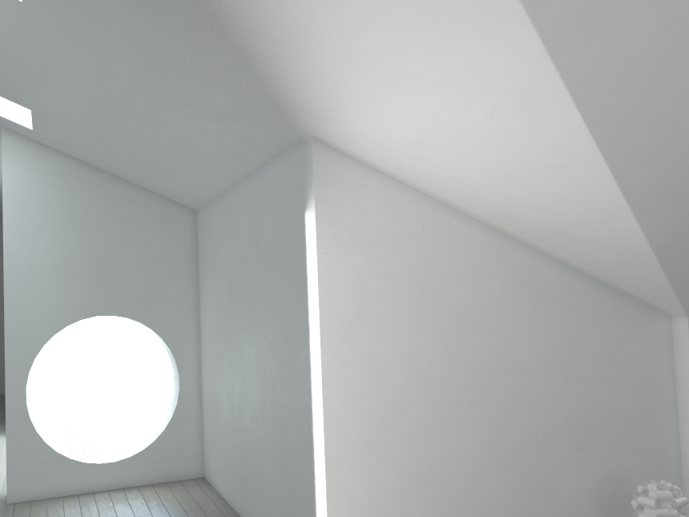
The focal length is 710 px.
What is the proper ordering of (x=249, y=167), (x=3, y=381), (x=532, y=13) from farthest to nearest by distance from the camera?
(x=3, y=381) > (x=249, y=167) > (x=532, y=13)

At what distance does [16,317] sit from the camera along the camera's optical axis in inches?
251

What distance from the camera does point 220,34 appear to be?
3.17 m

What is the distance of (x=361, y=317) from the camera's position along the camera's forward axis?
4.04 meters

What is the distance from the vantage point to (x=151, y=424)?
33.1 feet

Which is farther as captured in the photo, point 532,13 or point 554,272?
point 554,272

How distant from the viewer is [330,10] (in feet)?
8.73

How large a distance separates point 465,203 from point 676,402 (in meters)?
2.17

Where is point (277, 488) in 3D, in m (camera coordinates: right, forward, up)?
(-0.44, 4.70, -1.52)

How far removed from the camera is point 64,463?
646 centimetres

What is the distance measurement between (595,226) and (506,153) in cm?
83

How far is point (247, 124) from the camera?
13.7 ft

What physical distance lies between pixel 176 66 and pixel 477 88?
167cm

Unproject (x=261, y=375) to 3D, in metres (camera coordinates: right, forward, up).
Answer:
(-0.59, 5.01, -0.83)

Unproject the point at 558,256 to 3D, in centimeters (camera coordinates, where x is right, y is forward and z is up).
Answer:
(136, 453, 2)

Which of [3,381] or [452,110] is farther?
[3,381]

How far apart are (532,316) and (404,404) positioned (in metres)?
1.04

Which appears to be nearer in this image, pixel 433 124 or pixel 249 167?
pixel 433 124

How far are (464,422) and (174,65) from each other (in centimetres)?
261

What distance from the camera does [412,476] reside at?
4.10 meters

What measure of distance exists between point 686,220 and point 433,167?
133 centimetres

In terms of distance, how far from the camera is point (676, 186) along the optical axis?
339 centimetres

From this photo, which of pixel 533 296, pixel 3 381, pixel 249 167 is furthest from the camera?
pixel 3 381
